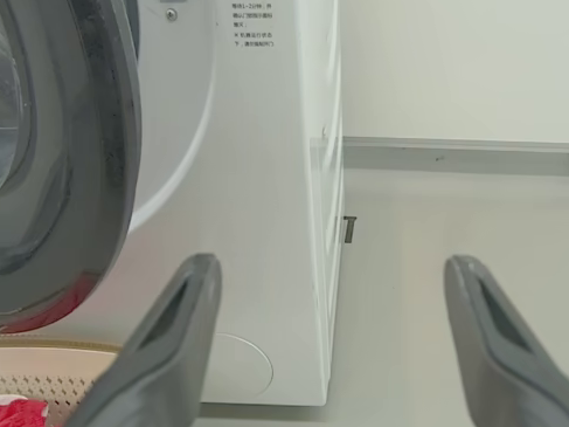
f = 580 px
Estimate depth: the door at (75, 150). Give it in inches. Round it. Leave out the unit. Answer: 13
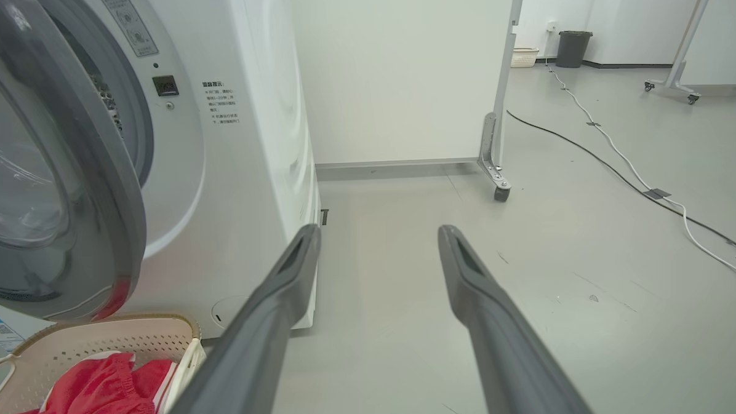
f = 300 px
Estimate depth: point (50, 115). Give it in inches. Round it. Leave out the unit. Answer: 8
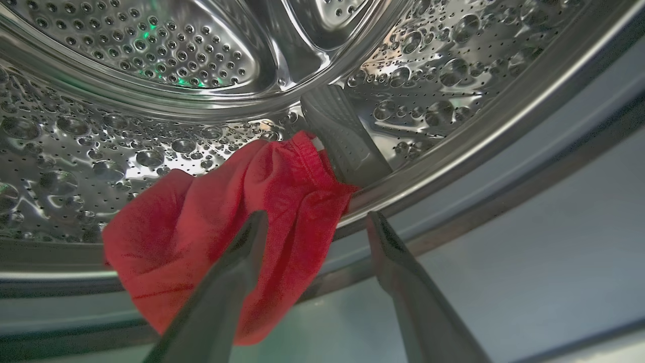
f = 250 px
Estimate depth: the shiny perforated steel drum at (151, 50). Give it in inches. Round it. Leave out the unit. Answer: 11
